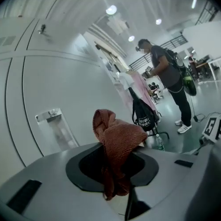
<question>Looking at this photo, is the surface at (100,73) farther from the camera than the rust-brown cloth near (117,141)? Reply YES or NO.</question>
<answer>YES</answer>
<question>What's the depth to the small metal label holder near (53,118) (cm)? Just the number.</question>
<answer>8.4</answer>
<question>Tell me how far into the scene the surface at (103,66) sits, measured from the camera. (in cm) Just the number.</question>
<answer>28.7</answer>
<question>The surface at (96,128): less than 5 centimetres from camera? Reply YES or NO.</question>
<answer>NO</answer>
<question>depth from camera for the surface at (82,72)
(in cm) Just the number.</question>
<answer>16.9</answer>
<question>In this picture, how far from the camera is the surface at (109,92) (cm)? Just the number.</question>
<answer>23.1</answer>
